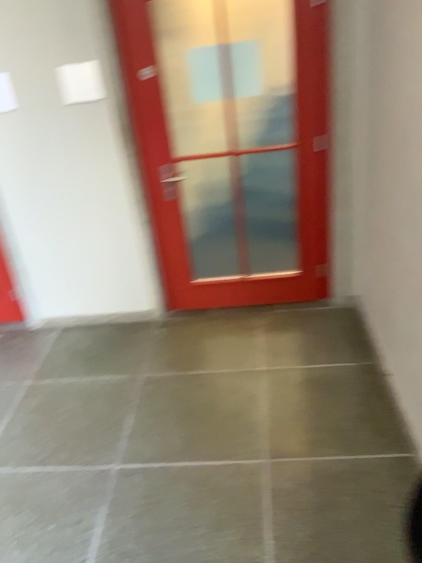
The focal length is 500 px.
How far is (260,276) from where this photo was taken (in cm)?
351

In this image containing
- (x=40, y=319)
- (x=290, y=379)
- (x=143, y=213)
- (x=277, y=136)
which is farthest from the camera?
(x=40, y=319)

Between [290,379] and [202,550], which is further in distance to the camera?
[290,379]

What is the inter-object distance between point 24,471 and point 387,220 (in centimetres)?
219

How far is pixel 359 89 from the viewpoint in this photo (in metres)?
2.74

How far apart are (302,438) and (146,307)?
1.58 metres

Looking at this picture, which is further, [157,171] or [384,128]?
[157,171]

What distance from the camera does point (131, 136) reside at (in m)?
3.01

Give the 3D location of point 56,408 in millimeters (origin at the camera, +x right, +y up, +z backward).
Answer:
(-877, -720, -2847)

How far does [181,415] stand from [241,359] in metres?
0.57

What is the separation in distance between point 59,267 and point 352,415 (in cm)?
215

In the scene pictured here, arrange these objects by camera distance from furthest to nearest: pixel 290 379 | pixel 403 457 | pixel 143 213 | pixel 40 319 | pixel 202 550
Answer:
pixel 40 319 → pixel 143 213 → pixel 290 379 → pixel 403 457 → pixel 202 550

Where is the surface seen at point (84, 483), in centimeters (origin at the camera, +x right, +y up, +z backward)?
(-59, -95, -236)

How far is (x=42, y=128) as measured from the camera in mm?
3018

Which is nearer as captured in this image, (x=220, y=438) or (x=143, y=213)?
(x=220, y=438)

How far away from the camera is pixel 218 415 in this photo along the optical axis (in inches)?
105

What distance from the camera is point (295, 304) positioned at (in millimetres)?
3498

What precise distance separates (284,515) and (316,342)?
48.9 inches

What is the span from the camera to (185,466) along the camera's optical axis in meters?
2.37

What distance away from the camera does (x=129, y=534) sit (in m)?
2.10

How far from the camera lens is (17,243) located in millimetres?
3403

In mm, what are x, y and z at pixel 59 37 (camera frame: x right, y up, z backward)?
(-843, 1353, -2771)

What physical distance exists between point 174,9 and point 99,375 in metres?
2.15
